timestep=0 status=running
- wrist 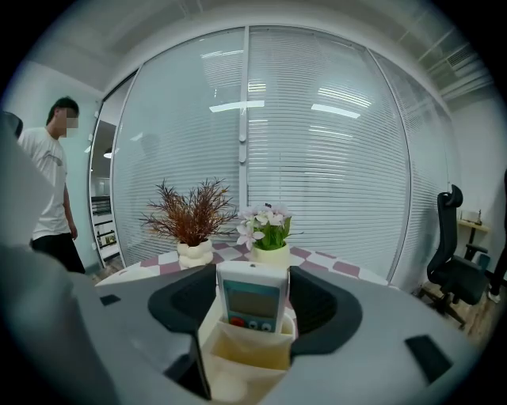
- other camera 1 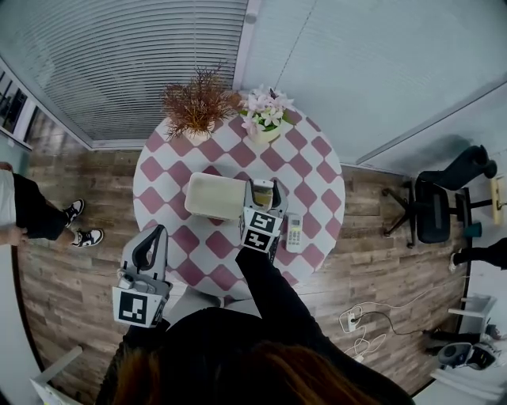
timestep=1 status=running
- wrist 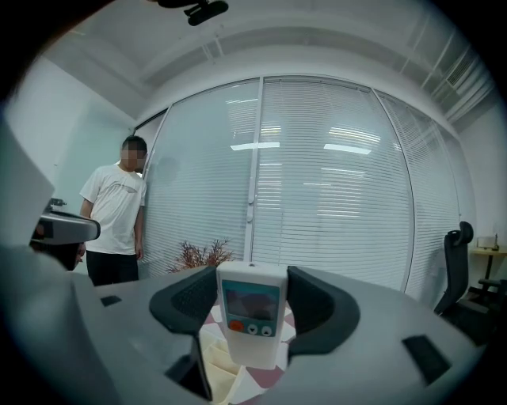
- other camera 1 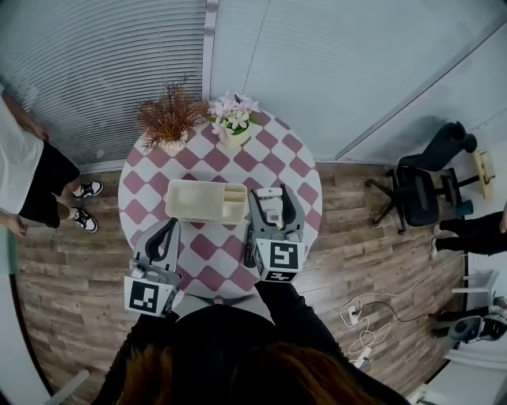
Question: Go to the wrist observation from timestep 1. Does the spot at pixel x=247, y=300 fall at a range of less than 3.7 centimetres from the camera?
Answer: No.

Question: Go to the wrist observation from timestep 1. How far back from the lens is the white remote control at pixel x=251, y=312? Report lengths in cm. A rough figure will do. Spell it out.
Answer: Eight centimetres.

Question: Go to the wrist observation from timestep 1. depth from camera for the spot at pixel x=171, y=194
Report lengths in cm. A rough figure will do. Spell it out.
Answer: Seventy-eight centimetres.

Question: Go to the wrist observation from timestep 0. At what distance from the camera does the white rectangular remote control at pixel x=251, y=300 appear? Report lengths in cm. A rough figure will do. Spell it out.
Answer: Eight centimetres.

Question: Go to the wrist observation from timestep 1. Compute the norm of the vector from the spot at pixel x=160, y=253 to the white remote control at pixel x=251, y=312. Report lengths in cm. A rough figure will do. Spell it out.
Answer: One hundred centimetres.

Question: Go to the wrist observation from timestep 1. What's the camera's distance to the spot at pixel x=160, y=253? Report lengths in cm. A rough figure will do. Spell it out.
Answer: Seventy-three centimetres.

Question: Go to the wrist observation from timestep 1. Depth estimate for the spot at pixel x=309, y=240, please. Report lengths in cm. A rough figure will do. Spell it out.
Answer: Fifty-five centimetres.

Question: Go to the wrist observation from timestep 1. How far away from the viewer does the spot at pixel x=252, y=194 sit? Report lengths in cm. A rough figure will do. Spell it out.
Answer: Sixty-four centimetres.

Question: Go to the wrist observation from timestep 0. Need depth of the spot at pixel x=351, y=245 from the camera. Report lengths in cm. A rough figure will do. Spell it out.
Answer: Fifty-one centimetres.

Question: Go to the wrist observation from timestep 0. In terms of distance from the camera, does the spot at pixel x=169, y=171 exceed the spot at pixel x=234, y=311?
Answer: Yes.

